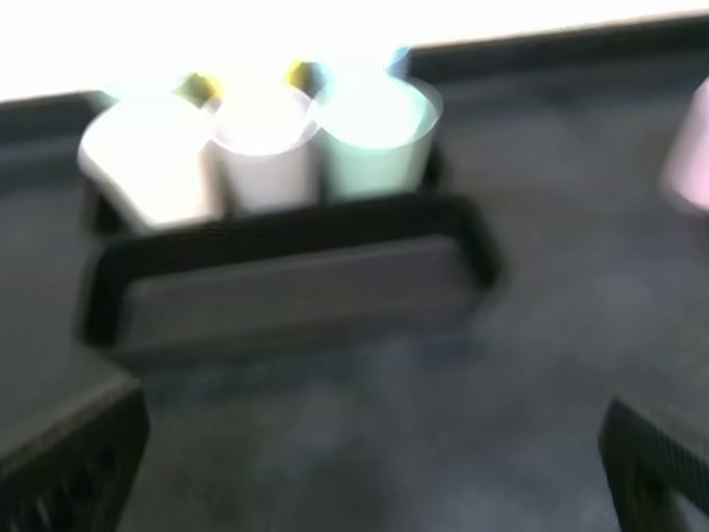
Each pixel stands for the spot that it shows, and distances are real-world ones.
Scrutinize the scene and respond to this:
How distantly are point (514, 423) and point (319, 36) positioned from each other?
0.334m

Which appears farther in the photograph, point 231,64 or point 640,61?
point 640,61

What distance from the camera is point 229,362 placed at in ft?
1.017

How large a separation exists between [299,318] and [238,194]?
0.096 meters

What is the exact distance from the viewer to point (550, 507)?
255mm

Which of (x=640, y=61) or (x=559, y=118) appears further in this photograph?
(x=640, y=61)

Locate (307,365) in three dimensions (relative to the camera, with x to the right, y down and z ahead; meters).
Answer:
(-0.030, 0.064, 0.309)

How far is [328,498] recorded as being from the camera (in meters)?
0.261

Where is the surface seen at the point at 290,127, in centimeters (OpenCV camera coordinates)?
(-4.7, -10.0, 34.7)

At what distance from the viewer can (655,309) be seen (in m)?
0.332

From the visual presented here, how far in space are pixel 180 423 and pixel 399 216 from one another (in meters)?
0.195

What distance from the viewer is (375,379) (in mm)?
303

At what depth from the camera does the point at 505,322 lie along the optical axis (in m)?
0.326

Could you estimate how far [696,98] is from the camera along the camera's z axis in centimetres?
48.7

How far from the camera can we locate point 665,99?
19.11 inches

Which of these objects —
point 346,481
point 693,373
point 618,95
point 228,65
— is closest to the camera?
point 346,481

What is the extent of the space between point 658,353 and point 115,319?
363 mm

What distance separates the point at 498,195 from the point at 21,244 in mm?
386

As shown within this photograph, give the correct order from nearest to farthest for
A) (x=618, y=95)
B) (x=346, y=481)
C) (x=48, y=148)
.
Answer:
1. (x=346, y=481)
2. (x=48, y=148)
3. (x=618, y=95)

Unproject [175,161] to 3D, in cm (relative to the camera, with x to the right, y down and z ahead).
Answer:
(-11.5, -6.6, 30.4)

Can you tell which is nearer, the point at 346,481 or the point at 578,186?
the point at 346,481

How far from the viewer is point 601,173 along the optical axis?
417mm
